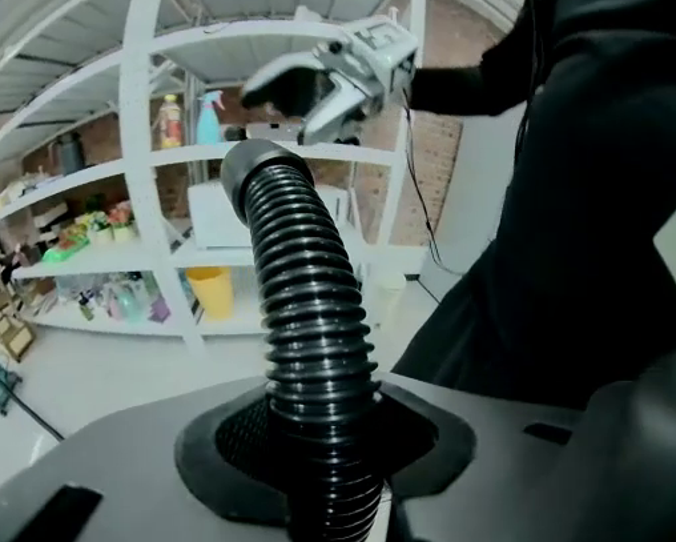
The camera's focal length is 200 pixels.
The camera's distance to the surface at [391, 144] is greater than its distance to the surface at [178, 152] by 79.8 centimetres.
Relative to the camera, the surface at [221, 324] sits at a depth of 97.2 centimetres.
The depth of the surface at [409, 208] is 156.9 centimetres.
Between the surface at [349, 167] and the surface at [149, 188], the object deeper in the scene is the surface at [349, 167].
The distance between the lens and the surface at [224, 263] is 77.5 centimetres.
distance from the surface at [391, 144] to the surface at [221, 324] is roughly 162.5 centimetres
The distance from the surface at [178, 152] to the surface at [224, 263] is 46.3 centimetres.
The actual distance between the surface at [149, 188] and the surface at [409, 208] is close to 164.8 centimetres.
